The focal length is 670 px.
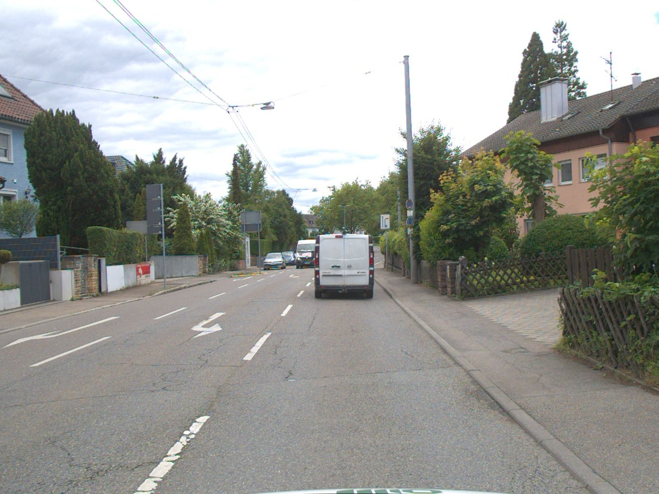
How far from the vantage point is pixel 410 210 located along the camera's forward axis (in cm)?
2608

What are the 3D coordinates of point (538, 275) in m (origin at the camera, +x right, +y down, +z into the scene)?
(5.51, 0.73, 17.40)

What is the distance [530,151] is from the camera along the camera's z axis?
28725 mm

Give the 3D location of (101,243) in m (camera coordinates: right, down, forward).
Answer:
(-8.66, -0.11, 25.65)

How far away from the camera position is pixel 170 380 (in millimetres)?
7878

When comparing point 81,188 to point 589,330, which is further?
point 81,188

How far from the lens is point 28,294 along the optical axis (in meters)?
20.2

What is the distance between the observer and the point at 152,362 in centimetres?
915

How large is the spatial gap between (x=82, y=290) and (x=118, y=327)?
33.4 feet

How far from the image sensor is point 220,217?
4865cm

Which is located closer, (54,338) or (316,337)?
(316,337)

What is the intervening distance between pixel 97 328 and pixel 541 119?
29352 millimetres

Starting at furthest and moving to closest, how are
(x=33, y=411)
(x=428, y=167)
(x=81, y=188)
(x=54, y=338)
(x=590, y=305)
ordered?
(x=81, y=188) → (x=428, y=167) → (x=54, y=338) → (x=590, y=305) → (x=33, y=411)

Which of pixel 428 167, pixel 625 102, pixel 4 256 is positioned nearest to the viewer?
pixel 4 256

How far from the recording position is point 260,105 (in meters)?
26.6

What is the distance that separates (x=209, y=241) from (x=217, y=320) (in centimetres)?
3253

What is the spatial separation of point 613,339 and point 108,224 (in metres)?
26.1

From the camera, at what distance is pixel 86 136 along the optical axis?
98.1 feet

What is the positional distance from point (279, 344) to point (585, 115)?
27113 millimetres

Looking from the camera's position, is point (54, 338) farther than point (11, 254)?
No

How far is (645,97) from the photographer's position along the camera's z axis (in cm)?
2997

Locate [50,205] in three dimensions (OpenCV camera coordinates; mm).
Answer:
(-12039, -1717, 29206)

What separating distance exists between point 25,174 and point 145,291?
431 inches
